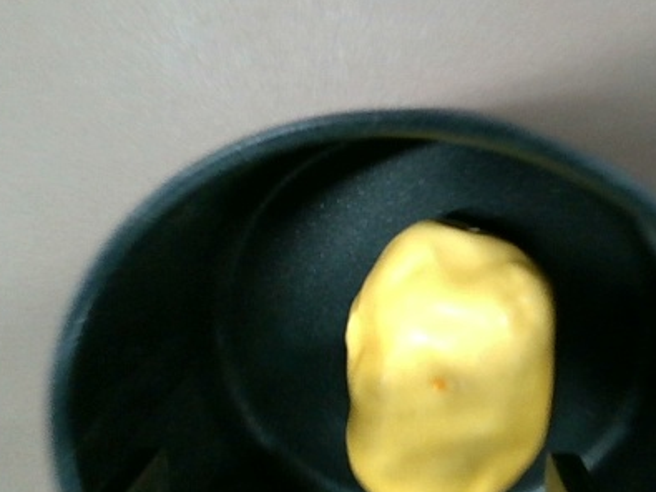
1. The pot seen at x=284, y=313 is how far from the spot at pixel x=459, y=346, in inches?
~2.9 inches.
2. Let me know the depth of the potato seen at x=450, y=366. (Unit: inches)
~7.1 inches.
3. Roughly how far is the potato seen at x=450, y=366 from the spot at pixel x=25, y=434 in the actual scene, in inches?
~7.8 inches.
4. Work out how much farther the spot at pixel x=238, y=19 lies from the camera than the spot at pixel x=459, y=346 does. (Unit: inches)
~1.5 inches.
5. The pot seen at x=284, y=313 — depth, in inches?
~9.1 inches.
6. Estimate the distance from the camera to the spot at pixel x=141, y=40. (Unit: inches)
~8.9 inches.
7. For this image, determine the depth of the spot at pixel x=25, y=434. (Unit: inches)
~11.3 inches.
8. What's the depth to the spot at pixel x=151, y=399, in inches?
~8.3 inches.
